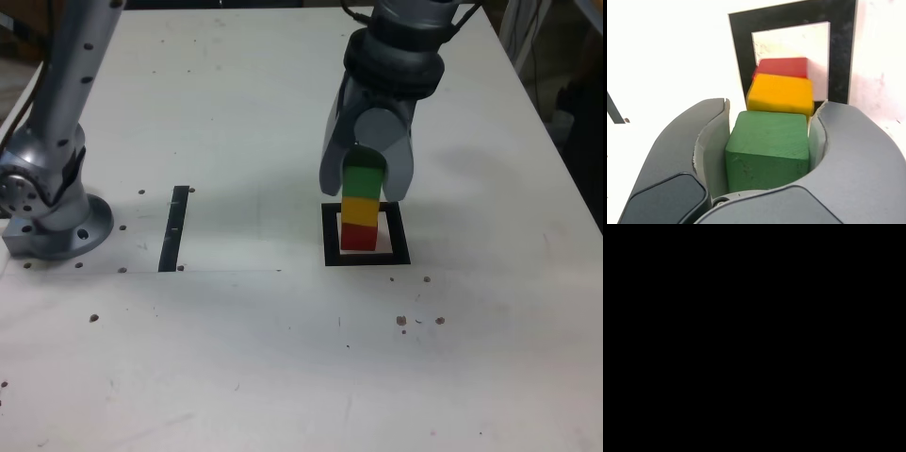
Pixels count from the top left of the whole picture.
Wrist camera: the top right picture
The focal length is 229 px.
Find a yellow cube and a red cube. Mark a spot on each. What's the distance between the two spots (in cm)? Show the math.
Yellow cube: at (781, 94), depth ~ 14.0 cm
Red cube: at (781, 66), depth ~ 18.3 cm
Difference in the image plane ~ 2.9 cm
Depth difference = 18.3 - 14.0 = 4.3 cm
Distance = sqrt(difference in the image plane**2 + depth difference**2) = sqrt(2.9**2 + 4.3**2) = 5.2 cm
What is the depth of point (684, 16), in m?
0.202
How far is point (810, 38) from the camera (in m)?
0.186
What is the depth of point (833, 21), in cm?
17.5
